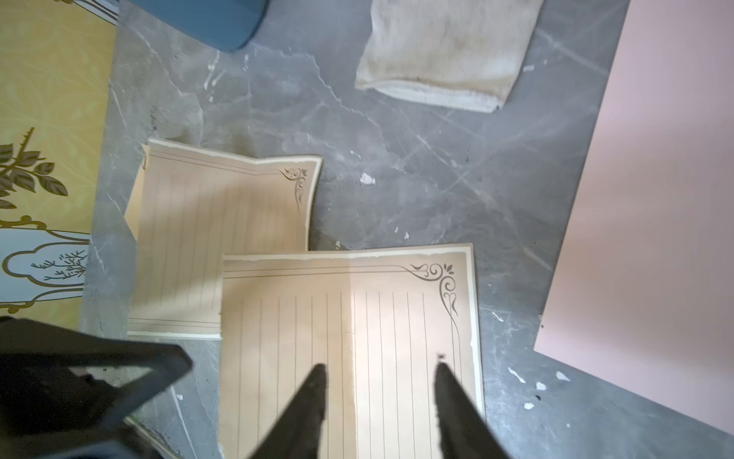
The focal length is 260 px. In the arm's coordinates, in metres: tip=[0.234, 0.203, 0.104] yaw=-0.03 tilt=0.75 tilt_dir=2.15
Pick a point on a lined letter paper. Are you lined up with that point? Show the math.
Lined letter paper: pixel (302, 318)
Spot straight below the gripper: (443, 325)
Error right in the picture ≈ -0.128 m
Error up in the picture ≈ -0.006 m, after correcting for the viewing angle (in raw pixels, the point is above the landing spot)
Picture right, in the arm's axes = (cos(yaw), sin(yaw)) = (cos(-0.03), sin(-0.03)) = (1.000, -0.030)
Picture up, in the arm's axes = (-sin(yaw), cos(yaw)) = (0.030, 1.000)
Move = error right · picture right + error up · picture up = -0.128 · (1.000, -0.030) + (-0.006) · (0.030, 1.000) = (-0.128, -0.002) m
New position = tip + move = (0.234, 0.203) + (-0.128, -0.002) = (0.106, 0.201) m
Distance to move = √((-0.128)² + (-0.002)²) = 0.128 m
Lined up (within 0.02 m)? 0.128 ≥ 0.02, so no
